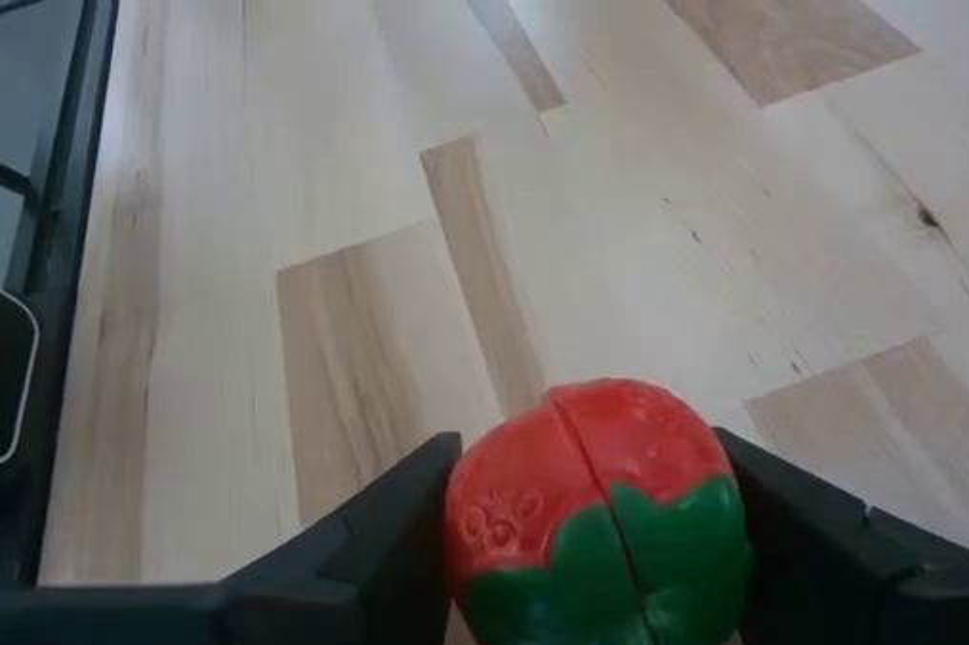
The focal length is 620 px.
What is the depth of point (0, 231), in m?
0.17
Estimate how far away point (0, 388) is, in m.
0.13
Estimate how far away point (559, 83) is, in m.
0.18
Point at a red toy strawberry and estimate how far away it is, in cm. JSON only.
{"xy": [599, 525], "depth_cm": 7.3}
